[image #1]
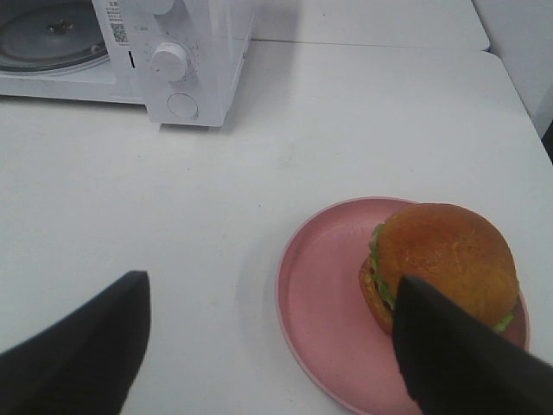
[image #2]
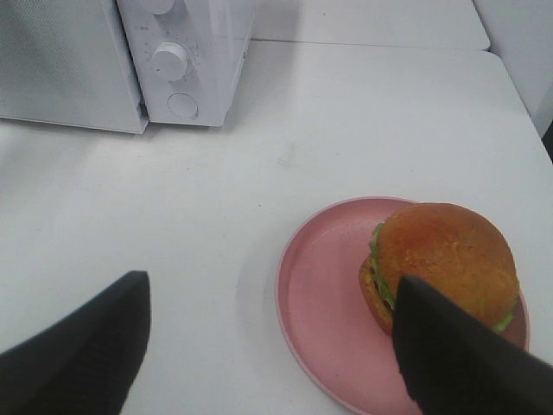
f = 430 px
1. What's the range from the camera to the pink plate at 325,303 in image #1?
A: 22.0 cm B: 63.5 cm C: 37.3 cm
C: 37.3 cm
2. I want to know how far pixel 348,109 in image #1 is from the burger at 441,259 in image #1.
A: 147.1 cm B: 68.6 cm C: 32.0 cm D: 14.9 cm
C: 32.0 cm
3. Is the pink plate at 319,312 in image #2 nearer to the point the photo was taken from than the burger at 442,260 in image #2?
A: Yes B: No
B: No
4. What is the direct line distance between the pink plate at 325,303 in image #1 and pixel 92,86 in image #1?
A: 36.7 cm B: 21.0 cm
A: 36.7 cm
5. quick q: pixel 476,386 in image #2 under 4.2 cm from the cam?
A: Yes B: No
B: No
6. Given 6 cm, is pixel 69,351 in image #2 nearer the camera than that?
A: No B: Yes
A: No
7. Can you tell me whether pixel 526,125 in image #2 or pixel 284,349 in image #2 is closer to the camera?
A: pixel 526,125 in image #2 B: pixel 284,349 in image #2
B: pixel 284,349 in image #2
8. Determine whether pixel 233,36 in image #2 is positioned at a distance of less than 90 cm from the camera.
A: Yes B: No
A: Yes
